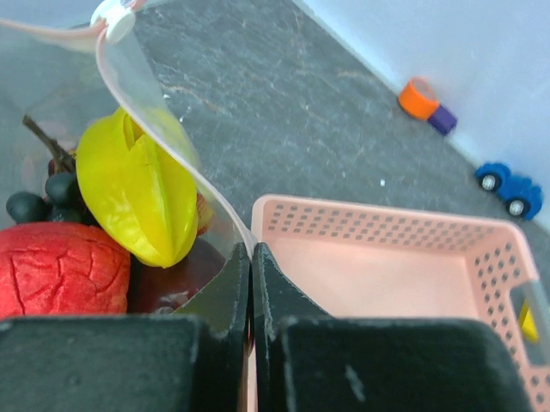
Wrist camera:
> How far away does the spot at column 154, row 66 sit from the point where this was shot?
approximately 540 millimeters
> How far away does the spot at column 498, row 160 sit from the point where this was shot?
approximately 570 millimeters
> How far away does the spot at column 62, row 366 sit from the point where this was shot?
approximately 31 millimeters
> How far away does the spot at column 241, row 88 sit from the point where this was shot?
approximately 551 millimeters
> How far away does the spot at column 406, row 348 sit from the point where this was shot?
approximately 33 millimeters
